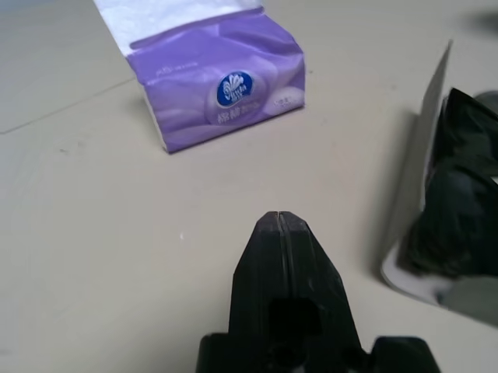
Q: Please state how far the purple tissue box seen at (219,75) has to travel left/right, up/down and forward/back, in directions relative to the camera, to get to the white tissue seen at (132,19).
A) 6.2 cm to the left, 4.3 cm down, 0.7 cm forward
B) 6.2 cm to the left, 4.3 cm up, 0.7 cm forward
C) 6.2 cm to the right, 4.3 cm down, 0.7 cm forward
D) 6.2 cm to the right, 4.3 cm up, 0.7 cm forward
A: B) 6.2 cm to the left, 4.3 cm up, 0.7 cm forward
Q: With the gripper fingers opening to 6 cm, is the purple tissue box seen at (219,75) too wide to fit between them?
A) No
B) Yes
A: B) Yes
